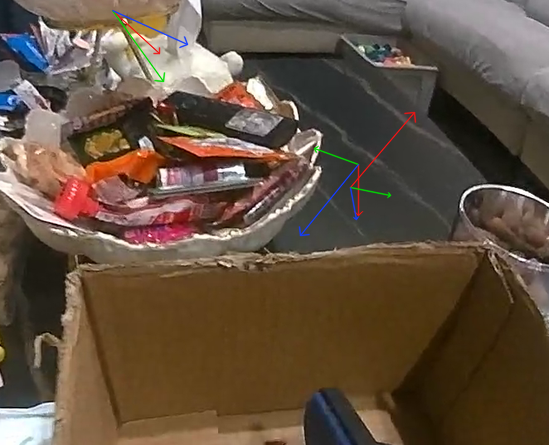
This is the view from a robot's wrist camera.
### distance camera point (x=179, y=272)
9.6 inches

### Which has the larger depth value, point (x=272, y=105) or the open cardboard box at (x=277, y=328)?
point (x=272, y=105)

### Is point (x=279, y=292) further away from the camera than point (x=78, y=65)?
no

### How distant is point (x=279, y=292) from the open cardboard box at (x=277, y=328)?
1.1 inches

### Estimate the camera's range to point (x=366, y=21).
67.8 inches

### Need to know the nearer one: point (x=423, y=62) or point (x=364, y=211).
point (x=364, y=211)

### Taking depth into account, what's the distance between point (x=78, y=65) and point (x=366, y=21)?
50.7 inches

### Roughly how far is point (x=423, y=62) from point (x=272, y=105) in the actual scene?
53.5 inches

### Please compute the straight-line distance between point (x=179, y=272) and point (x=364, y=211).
13.9 inches

